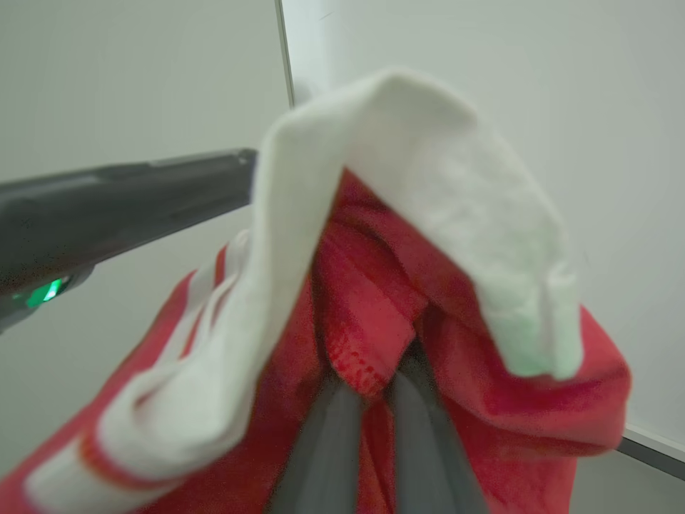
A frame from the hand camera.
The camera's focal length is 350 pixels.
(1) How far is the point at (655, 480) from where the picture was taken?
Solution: Approximately 50.2 cm.
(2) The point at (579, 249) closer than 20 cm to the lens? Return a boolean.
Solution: False
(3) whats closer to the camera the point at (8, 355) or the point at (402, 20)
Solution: The point at (8, 355).
